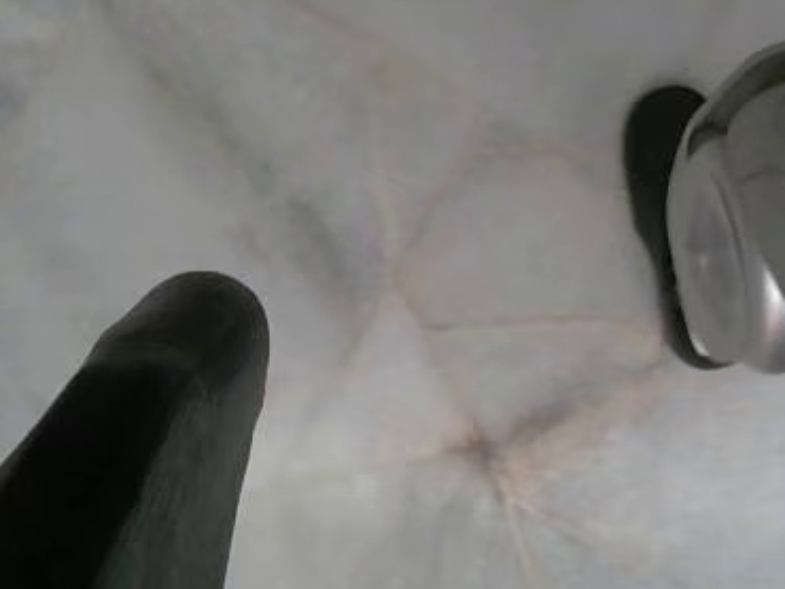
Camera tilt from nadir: 17°
